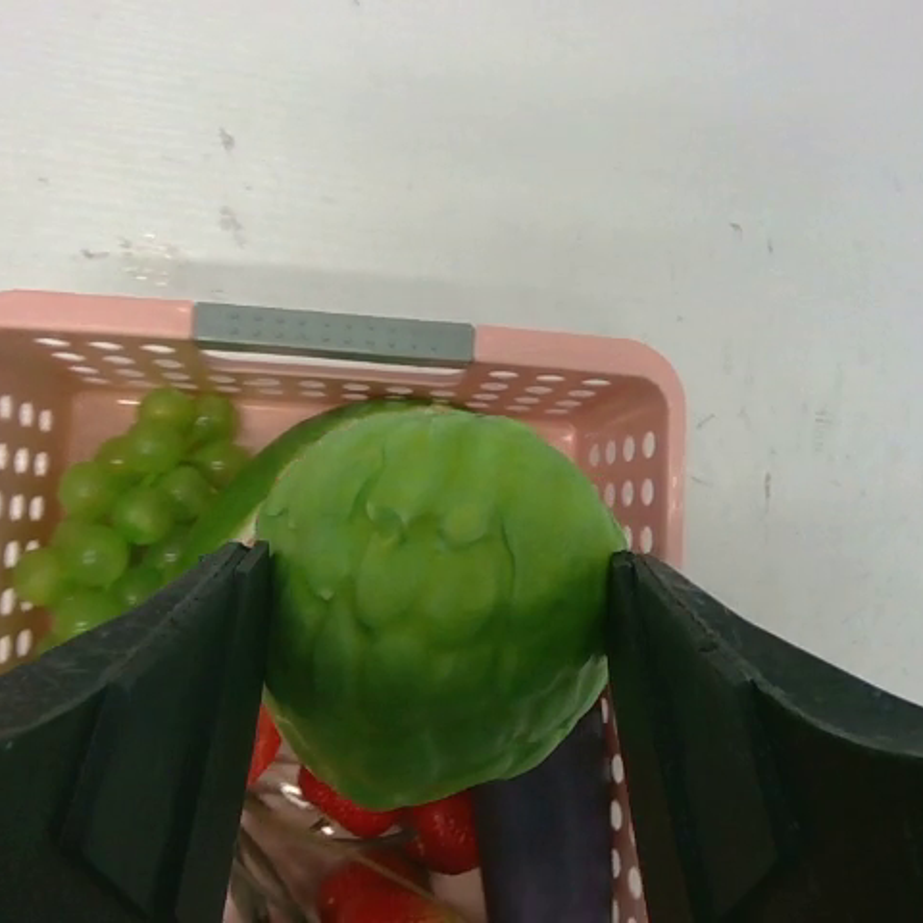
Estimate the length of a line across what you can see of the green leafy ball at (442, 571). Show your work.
Real size ≈ 6.4 cm
Edge pixels: (433, 405), (456, 793)
Size in pixels = √((456 − 433)² + (793 − 405)²) = 389 px
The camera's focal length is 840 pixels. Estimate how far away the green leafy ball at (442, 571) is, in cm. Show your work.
Distance = focal length × real size / size in pixels = 840 × 6.4 / 389 = 13.8 cm
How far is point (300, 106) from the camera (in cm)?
32.6
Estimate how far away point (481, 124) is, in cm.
33.7
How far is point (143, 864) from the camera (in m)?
0.085
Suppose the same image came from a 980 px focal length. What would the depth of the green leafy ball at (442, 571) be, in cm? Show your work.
Distance = focal length × real size / size in pixels = 980 × 6.4 / 389 = 16.1 cm
